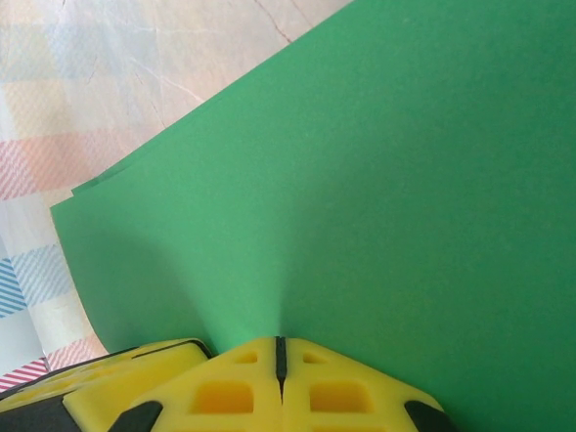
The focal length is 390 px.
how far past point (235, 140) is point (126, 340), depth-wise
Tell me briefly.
0.102 m behind.
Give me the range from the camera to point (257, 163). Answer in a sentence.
It's roughly 0.080 m from the lens.
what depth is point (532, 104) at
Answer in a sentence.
It's 0.044 m away.
